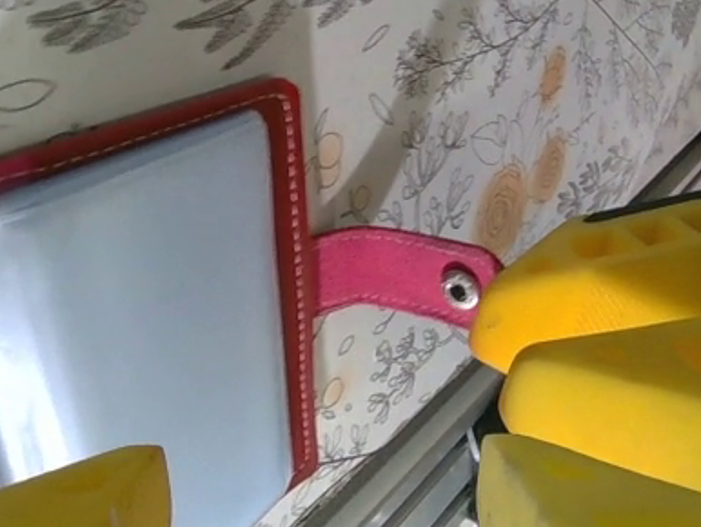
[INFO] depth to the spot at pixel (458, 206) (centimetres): 23
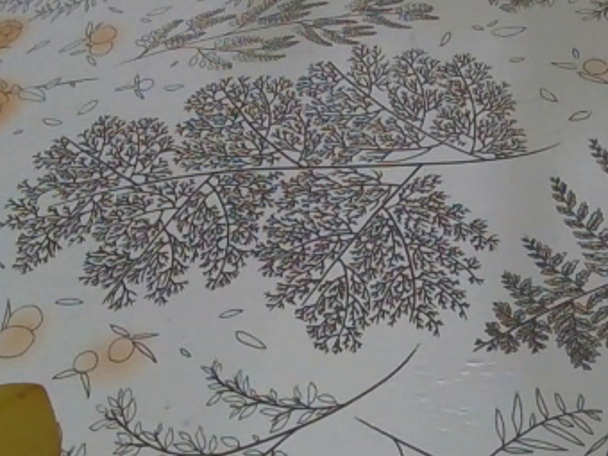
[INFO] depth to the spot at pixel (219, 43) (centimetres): 25
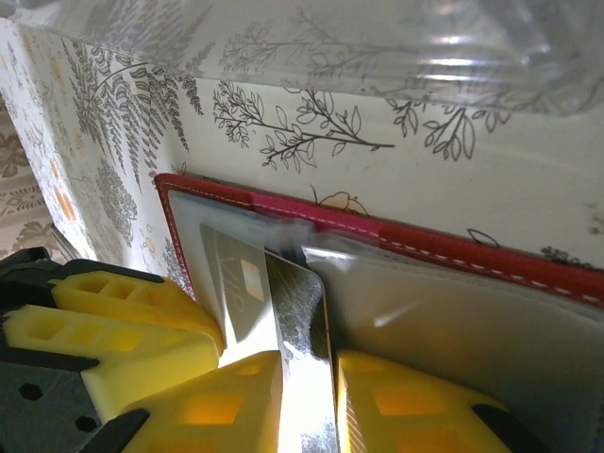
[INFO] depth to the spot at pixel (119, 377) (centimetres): 10
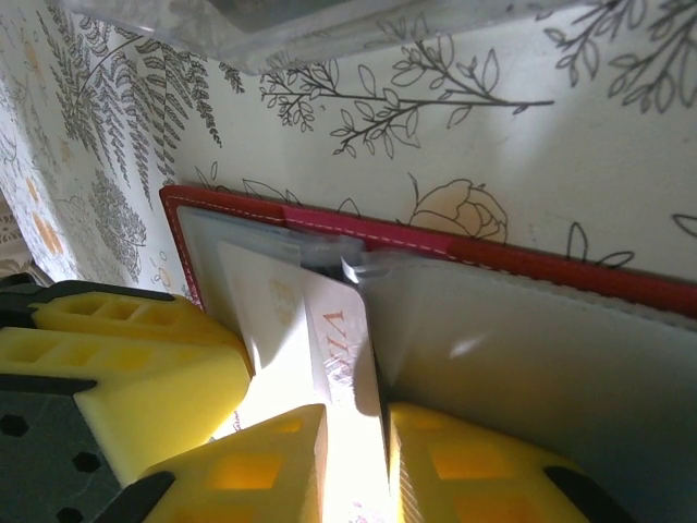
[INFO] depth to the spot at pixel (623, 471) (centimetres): 6
